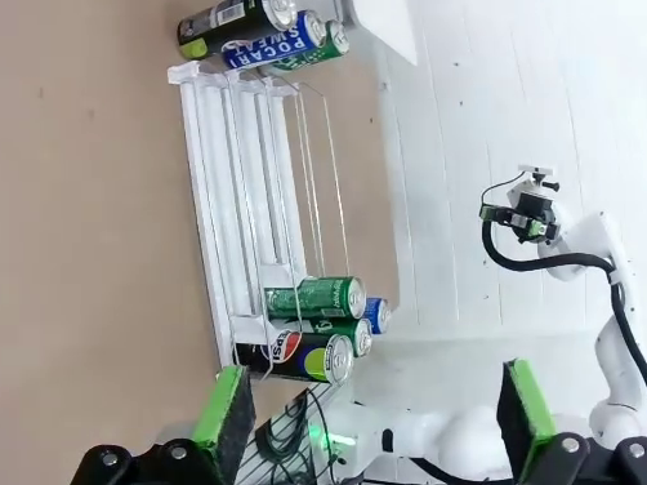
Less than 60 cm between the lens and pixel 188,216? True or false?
True
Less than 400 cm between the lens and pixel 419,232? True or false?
True
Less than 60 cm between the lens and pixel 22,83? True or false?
True
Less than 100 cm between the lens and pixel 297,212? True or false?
True
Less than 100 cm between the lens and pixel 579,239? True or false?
True
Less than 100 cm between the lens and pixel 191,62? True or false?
True
